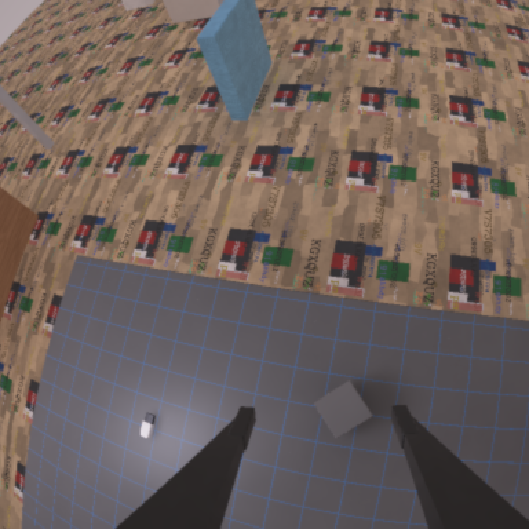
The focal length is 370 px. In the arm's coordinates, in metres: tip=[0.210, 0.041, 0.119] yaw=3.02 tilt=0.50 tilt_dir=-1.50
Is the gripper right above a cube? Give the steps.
Cube: pixel (343, 409)
Going straight down, the gripper lands at: (345, 409)
Offset right in the picture: about -0.001 m
Offset up in the picture: about 0.000 m
Picture right, in the arm's axes = (cos(yaw), sin(yaw)) = (cos(3.02), sin(3.02)) = (-0.993, 0.121)
Picture up, in the arm's axes = (-sin(yaw), cos(yaw)) = (-0.121, -0.993)
Move = offset right * picture right + offset up * picture up = -0.001 * (-0.993, 0.121) + 0.000 * (-0.121, -0.993) = (0.001, 0.000) m
New position = tip + move = (0.210, 0.041) + (0.001, 0.000) = (0.211, 0.041) m
Length of the move = sqrt(0.001^2 + 0.000^2) = 0.001 m
Lined up (within 0.02 m)? 0.001 < 0.02, so yes
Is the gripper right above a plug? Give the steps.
Plug: pixel (148, 426)
Going straight down, the gripper lands at: (345, 409)
Offset right in the picture: about -0.250 m
Offset up in the picture: about -0.035 m
Picture right, in the arm's axes = (cos(yaw), sin(yaw)) = (cos(3.02), sin(3.02)) = (-0.993, 0.121)
Picture up, in the arm's axes = (-sin(yaw), cos(yaw)) = (-0.121, -0.993)
Move = offset right * picture right + offset up * picture up = -0.250 * (-0.993, 0.121) + (-0.035) * (-0.121, -0.993) = (0.252, 0.005) m
New position = tip + move = (0.210, 0.041) + (0.252, 0.005) = (0.462, 0.046) m
Length of the move = sqrt(0.252^2 + 0.005^2) = 0.252 m
Lined up (within 0.02 m)? 0.252 >= 0.02, so no
